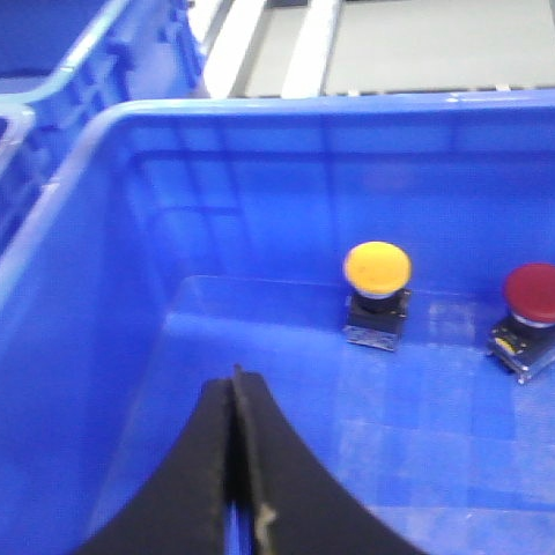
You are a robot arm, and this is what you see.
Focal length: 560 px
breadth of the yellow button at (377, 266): 0.037 metres
